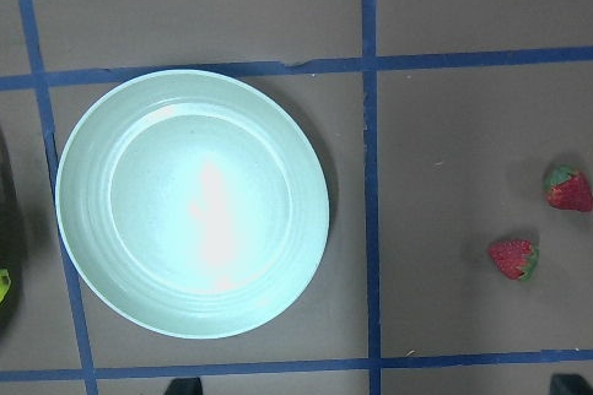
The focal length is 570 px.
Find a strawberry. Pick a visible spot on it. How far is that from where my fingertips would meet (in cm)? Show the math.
Where the fingertips would meet: at (375, 387), depth ≈ 15.9 cm
Strawberry: at (567, 191), depth ≈ 40.8 cm
Forward = object depth - fingertip depth = 40.8 - 15.9 = 24.9 cm
Right of the fingertips ≈ 15.5 cm
Down from the fingertips ≈ -7.9 cm
Total distance = sqrt(forward^2 + right^2 + down^2) = sqrt(24.9^2 + 15.5^2 + (-7.9)^2) = 30.4 cm
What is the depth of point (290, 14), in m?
0.403
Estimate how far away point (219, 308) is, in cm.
45.0
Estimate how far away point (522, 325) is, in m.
0.467
